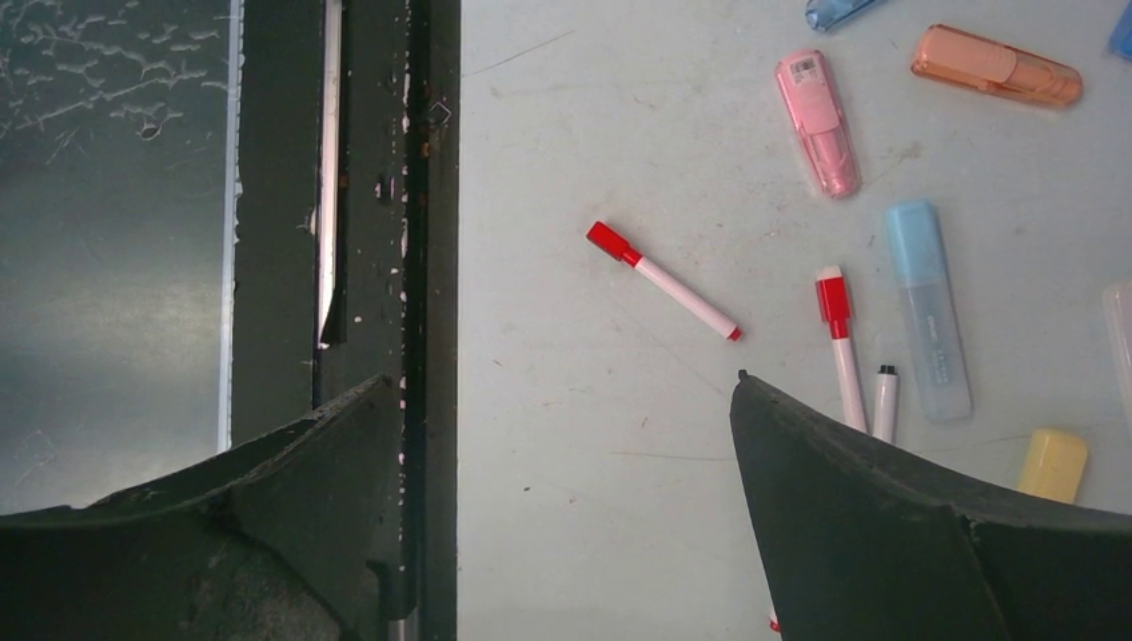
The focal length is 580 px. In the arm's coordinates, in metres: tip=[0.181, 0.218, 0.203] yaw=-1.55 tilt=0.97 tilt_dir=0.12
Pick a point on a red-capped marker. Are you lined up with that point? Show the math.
Red-capped marker: pixel (830, 281)
Going straight down, the gripper lands at: (613, 372)
Error right in the picture ≈ 0.121 m
Error up in the picture ≈ 0.051 m
Picture right, in the arm's axes = (cos(yaw), sin(yaw)) = (cos(-1.55), sin(-1.55)) = (0.021, -1.000)
Picture up, in the arm's axes = (-sin(yaw), cos(yaw)) = (1.000, 0.021)
Move = error right * picture right + error up * picture up = 0.121 * (0.021, -1.000) + 0.051 * (1.000, 0.021) = (0.054, -0.120) m
New position = tip + move = (0.181, 0.218) + (0.054, -0.120) = (0.235, 0.098) m
Distance to move = sqrt(0.054^2 + (-0.120)^2) = 0.132 m
Lined up (within 0.02 m)? 0.132 >= 0.02, so no
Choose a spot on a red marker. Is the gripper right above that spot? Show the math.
Red marker: pixel (602, 237)
Going straight down, the gripper lands at: (613, 372)
Error right in the picture ≈ -0.004 m
Error up in the picture ≈ 0.079 m
Picture right, in the arm's axes = (cos(yaw), sin(yaw)) = (cos(-1.55), sin(-1.55)) = (0.021, -1.000)
Picture up, in the arm's axes = (-sin(yaw), cos(yaw)) = (1.000, 0.021)
Move = error right * picture right + error up * picture up = -0.004 * (0.021, -1.000) + 0.079 * (1.000, 0.021) = (0.079, 0.006) m
New position = tip + move = (0.181, 0.218) + (0.079, 0.006) = (0.260, 0.224) m
Distance to move = sqrt(0.079^2 + 0.006^2) = 0.079 m
Lined up (within 0.02 m)? 0.079 >= 0.02, so no
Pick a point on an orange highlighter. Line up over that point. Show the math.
Orange highlighter: pixel (960, 59)
Going straight down, the gripper lands at: (613, 372)
Error right in the picture ≈ 0.191 m
Error up in the picture ≈ 0.171 m
Picture right, in the arm's axes = (cos(yaw), sin(yaw)) = (cos(-1.55), sin(-1.55)) = (0.021, -1.000)
Picture up, in the arm's axes = (-sin(yaw), cos(yaw)) = (1.000, 0.021)
Move = error right * picture right + error up * picture up = 0.191 * (0.021, -1.000) + 0.171 * (1.000, 0.021) = (0.175, -0.187) m
New position = tip + move = (0.181, 0.218) + (0.175, -0.187) = (0.356, 0.031) m
Distance to move = sqrt(0.175^2 + (-0.187)^2) = 0.256 m
Already lined up (within 0.02 m)? 0.256 >= 0.02, so no
